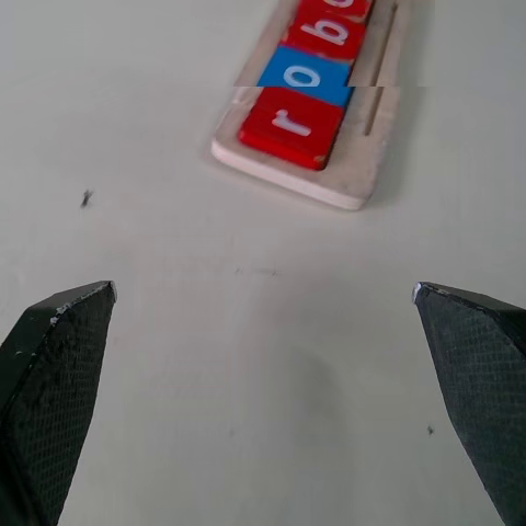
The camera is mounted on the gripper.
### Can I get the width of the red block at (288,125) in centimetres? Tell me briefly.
Edge to edge, the red block at (288,125) spans 3.2cm.

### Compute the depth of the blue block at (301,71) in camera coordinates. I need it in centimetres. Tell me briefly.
Relative to the camera, the blue block at (301,71) sits at a depth of 17.3cm.

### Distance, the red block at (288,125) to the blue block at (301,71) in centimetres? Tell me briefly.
From the red block at (288,125) to the blue block at (301,71) it is 3.3cm.

